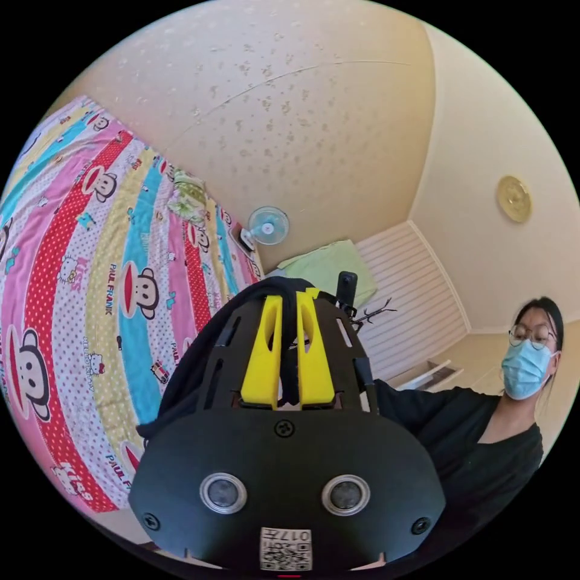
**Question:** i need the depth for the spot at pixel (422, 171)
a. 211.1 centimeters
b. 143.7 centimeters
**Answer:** b

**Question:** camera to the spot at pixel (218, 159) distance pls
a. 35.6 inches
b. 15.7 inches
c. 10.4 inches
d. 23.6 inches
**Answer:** a

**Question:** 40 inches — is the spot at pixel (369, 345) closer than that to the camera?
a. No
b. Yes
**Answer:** a

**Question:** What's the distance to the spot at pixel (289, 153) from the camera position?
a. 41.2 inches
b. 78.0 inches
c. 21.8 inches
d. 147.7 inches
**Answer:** a

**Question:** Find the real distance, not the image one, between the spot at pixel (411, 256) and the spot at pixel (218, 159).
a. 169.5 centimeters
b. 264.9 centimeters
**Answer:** b

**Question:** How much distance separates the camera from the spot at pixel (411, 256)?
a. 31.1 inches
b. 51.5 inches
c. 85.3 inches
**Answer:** c

